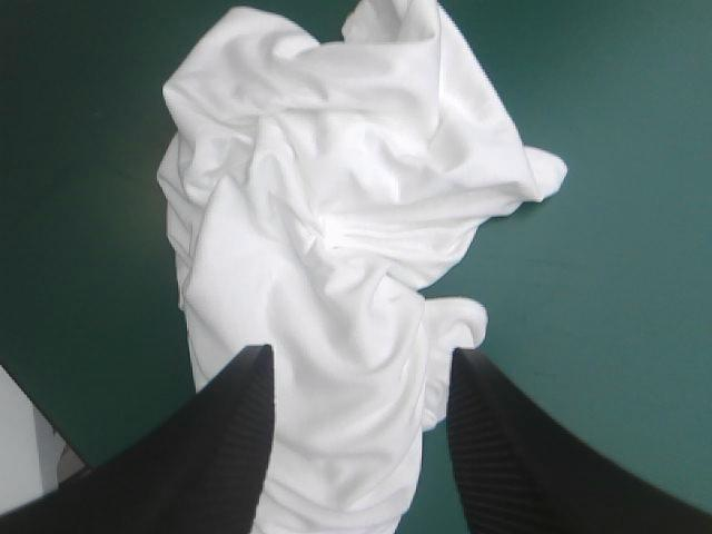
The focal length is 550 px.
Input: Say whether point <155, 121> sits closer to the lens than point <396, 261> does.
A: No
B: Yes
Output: A: No
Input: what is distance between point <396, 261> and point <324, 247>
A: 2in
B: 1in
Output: A: 2in
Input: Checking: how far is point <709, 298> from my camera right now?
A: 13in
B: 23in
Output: A: 13in
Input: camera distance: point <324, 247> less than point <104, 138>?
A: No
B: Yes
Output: B: Yes
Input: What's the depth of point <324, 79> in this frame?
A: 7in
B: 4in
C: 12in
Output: C: 12in
